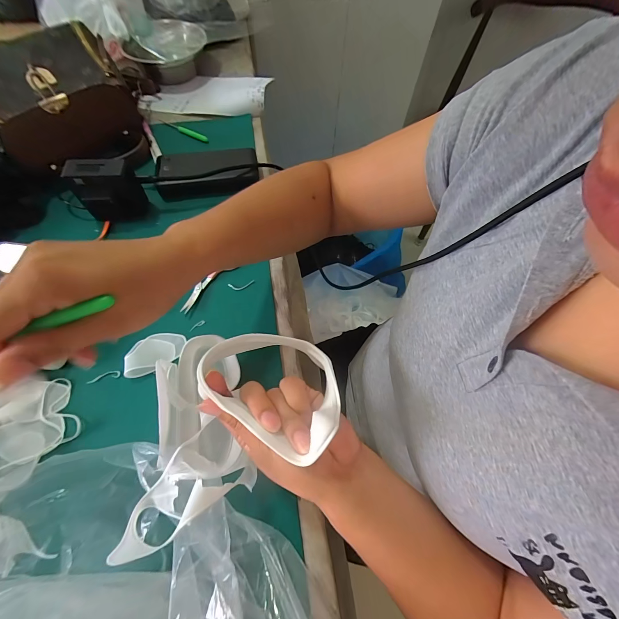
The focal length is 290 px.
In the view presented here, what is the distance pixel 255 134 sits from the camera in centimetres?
53.2

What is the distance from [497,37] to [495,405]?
1573mm

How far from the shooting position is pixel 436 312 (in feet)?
0.79

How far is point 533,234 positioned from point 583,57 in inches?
4.22

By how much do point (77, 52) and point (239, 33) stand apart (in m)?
0.32

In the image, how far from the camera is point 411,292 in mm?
288

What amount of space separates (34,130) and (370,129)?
114.8 centimetres

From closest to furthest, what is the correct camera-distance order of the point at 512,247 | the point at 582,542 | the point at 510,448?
the point at 582,542 < the point at 510,448 < the point at 512,247

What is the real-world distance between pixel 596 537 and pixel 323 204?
31.5cm

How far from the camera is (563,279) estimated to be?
5.88 inches

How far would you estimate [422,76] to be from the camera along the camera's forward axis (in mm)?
1075

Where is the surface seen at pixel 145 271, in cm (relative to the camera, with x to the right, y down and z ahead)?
(-10.5, -2.5, 18.4)

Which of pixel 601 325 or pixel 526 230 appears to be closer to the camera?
pixel 601 325

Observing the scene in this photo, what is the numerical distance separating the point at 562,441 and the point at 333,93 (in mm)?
1187

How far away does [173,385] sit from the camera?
0.29m

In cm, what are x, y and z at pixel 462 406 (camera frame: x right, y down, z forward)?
(11.2, 7.1, 21.0)

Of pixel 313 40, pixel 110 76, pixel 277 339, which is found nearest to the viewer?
pixel 277 339

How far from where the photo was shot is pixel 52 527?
252 mm

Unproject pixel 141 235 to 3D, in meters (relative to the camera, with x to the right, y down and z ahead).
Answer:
(-0.247, -0.109, 0.423)

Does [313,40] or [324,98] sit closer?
[313,40]

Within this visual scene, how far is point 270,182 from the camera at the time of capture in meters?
0.30

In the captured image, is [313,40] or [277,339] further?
[313,40]

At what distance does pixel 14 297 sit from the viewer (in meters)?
0.15
